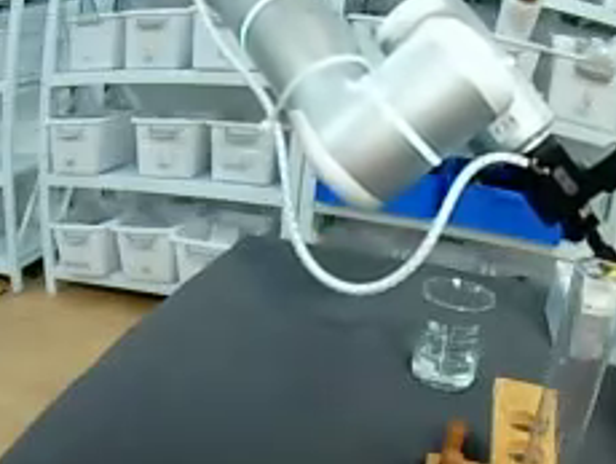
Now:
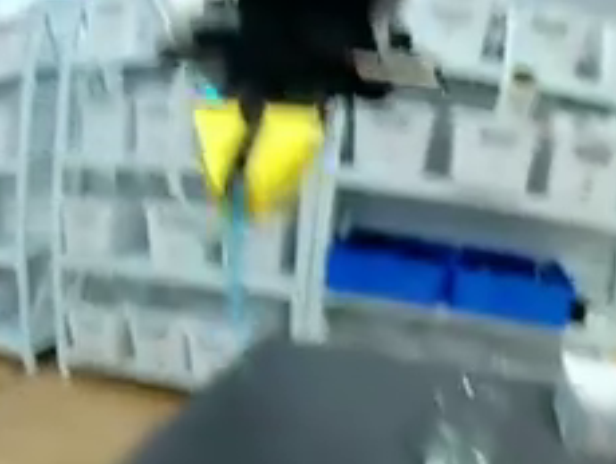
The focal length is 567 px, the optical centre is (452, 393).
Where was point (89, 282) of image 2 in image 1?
[77, 199]
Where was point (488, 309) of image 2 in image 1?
[482, 221]
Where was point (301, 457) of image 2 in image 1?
[283, 355]
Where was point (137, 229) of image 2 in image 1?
[126, 145]
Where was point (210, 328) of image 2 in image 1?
[198, 236]
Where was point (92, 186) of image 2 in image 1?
[80, 105]
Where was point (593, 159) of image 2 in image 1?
[594, 77]
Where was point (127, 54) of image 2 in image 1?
out of view
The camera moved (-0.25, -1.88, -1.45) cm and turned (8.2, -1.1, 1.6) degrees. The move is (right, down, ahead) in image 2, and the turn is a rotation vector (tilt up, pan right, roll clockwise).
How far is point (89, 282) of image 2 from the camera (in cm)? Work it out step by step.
Same point in image 1: (77, 199)
Lens distortion: too large to triangulate
Depth ≈ 224.5 cm
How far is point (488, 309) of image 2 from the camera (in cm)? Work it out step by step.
Same point in image 1: (482, 221)
Lens distortion: small
Without the rotation = (482, 221) rotated by (-8.2, 1.1, -1.6) degrees = (488, 305)
Parallax in y = 305 − 309 = -4 px, too small to triangulate
Depth ≈ 187.0 cm
